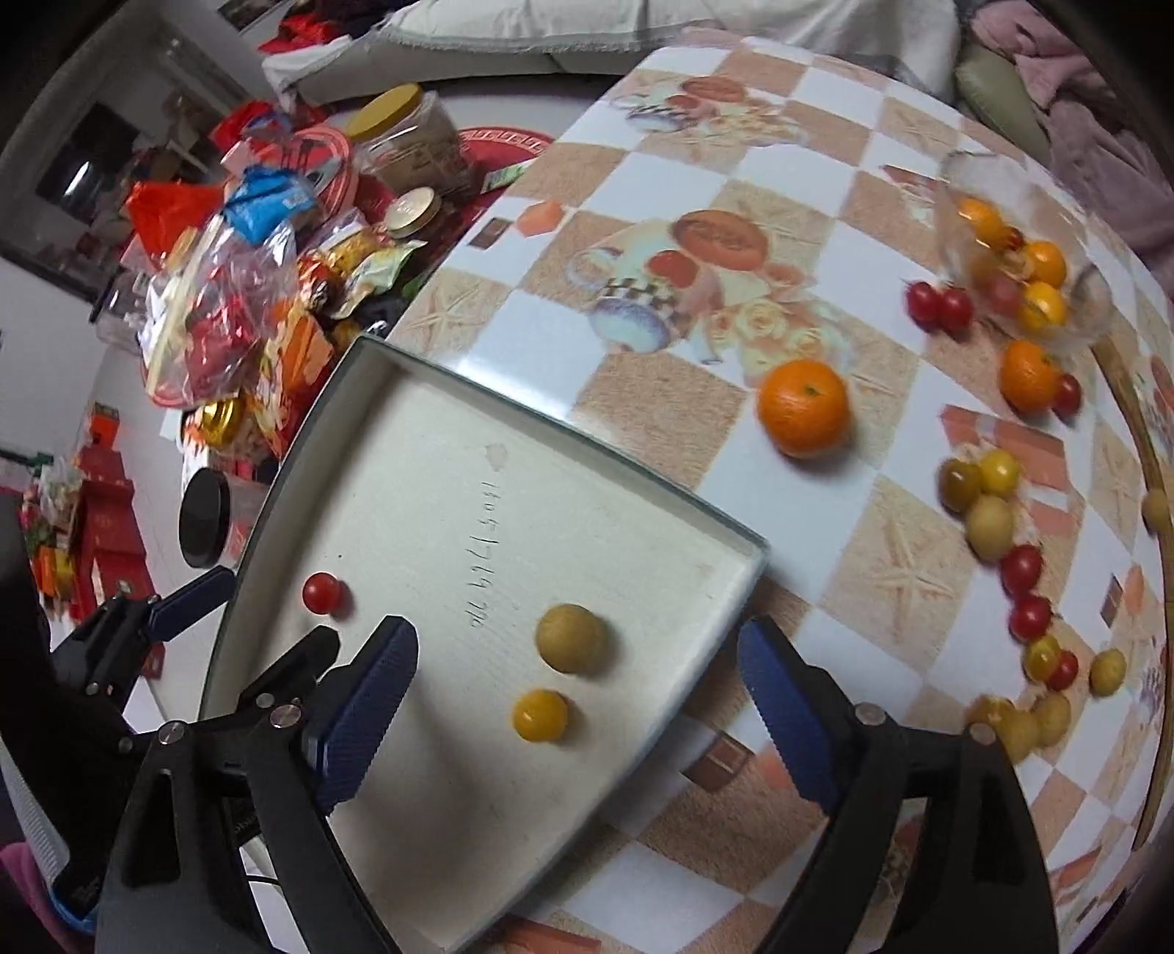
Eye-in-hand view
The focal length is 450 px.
Prompt: For a person standing opposite the camera and facing it, which side of the tan round fruit at column 569, row 637 is the red cherry tomato at column 323, row 591 on from their point of view, left or right?
A. left B. right
Response: B. right

Prompt: Suppose the red cherry tomato at column 323, row 591 stays put and the tan round fruit at column 569, row 637 is blown toward it. Would the tan round fruit at column 569, row 637 drift to the right in the photo?
A. yes B. no
Response: B. no

